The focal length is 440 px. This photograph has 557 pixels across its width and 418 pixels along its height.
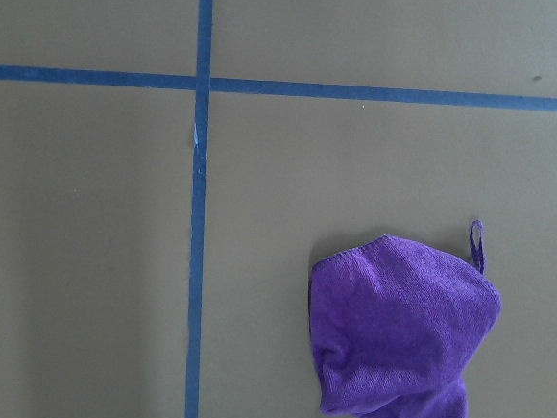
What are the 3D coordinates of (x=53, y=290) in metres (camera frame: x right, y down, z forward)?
(-0.164, 0.060, 0.323)

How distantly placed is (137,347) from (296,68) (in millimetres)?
239

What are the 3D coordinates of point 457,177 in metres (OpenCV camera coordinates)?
(0.140, -0.025, 0.348)

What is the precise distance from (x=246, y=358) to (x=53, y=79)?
24.9cm

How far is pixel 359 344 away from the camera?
1.051 feet

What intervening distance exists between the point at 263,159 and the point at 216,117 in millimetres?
46

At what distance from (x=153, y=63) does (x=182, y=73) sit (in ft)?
0.07

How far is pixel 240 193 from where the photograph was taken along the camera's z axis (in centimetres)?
33.1

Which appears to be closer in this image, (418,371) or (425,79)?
(418,371)

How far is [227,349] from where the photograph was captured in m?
0.34

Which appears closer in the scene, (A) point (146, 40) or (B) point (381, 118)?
(A) point (146, 40)

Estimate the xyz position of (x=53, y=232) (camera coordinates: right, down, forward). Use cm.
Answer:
(-16.3, 1.7, 32.0)

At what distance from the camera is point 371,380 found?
12.27 inches

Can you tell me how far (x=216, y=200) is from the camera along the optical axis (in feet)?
1.08

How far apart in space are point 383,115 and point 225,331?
0.20 meters

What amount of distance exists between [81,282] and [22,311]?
0.05m

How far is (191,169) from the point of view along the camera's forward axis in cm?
32.6

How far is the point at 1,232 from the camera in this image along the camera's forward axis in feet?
1.04

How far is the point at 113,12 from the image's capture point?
12.24 inches

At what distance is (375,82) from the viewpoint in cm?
33.5

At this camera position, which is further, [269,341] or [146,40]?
[269,341]
